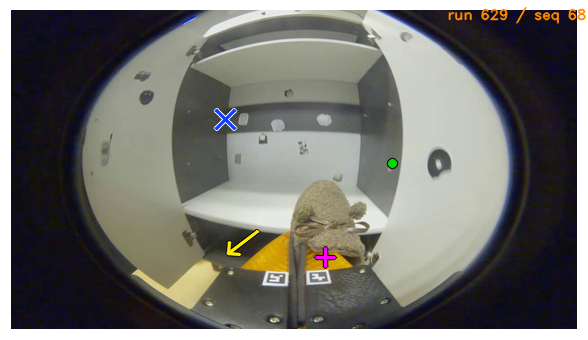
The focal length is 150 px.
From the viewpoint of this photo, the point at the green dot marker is 24.9 cm away.
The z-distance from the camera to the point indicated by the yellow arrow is 42.1 cm.
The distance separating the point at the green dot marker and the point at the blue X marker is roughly 54.3 cm.
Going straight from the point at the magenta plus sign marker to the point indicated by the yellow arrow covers 51.2 cm.
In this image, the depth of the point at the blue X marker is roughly 46.1 cm.
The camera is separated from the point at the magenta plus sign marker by 9.1 cm.
